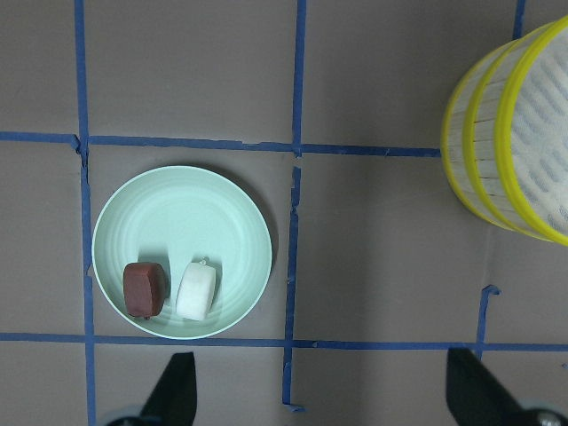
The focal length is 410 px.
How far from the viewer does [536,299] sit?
0.51 m

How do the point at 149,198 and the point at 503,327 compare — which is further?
the point at 503,327

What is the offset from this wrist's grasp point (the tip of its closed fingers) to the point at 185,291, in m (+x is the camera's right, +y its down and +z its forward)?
(-0.124, 0.027, 0.292)

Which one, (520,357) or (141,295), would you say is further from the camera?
(520,357)

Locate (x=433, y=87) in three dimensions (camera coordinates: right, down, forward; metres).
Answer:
(0.168, -0.145, 0.469)

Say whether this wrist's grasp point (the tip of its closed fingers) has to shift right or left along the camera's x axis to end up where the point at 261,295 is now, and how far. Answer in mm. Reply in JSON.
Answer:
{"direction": "left", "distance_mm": 41}

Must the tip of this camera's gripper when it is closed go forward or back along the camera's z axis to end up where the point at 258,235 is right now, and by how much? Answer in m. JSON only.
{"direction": "forward", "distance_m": 0.314}

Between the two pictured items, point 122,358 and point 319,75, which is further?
point 122,358

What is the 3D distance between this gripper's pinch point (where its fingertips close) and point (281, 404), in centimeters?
40.6

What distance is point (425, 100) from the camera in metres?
0.47

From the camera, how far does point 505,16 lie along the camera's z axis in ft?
1.51

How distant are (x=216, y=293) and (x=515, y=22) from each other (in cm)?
46.2

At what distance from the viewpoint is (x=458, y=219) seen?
19.42 inches

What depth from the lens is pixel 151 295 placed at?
17.65 inches

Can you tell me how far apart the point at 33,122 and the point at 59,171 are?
60 millimetres

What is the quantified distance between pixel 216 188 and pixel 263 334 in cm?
18.8

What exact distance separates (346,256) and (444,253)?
0.390ft

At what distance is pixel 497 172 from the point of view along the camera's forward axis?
37.9 centimetres

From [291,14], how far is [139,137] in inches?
8.54

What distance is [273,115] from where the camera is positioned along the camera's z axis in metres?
0.47

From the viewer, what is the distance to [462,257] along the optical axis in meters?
0.50

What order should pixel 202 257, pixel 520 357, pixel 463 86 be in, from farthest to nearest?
pixel 520 357 → pixel 202 257 → pixel 463 86

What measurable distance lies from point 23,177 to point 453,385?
0.49 m

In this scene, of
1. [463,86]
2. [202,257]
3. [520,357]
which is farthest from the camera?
[520,357]

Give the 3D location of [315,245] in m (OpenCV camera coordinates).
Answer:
(0.035, 0.037, 0.493)

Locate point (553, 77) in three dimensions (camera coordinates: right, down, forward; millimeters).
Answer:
(242, -124, 371)

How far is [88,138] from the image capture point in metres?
0.46
